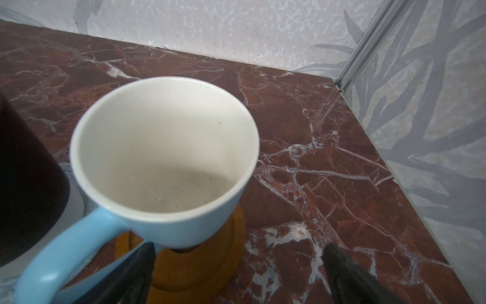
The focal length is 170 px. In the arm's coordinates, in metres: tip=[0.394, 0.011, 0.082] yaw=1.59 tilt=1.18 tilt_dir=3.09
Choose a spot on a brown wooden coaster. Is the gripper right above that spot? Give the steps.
Brown wooden coaster: pixel (199, 263)
Spot straight below the gripper: (226, 270)
Error right in the image ≈ -0.023 m
Error up in the image ≈ 0.004 m
Image right, in the arm's axes = (cos(yaw), sin(yaw)) = (cos(1.59), sin(1.59)) = (-0.019, 1.000)
Image up, in the arm's axes = (-sin(yaw), cos(yaw)) = (-1.000, -0.019)
Move = error right * image right + error up * image up = -0.023 * (-0.019, 1.000) + 0.004 * (-1.000, -0.019) = (-0.004, -0.023) m
New position = tip + move = (0.394, 0.011) + (-0.004, -0.023) = (0.390, -0.012) m
Length of the move = sqrt((-0.004)^2 + (-0.023)^2) = 0.023 m
Lined up (within 0.02 m)? 0.023 >= 0.02, so no
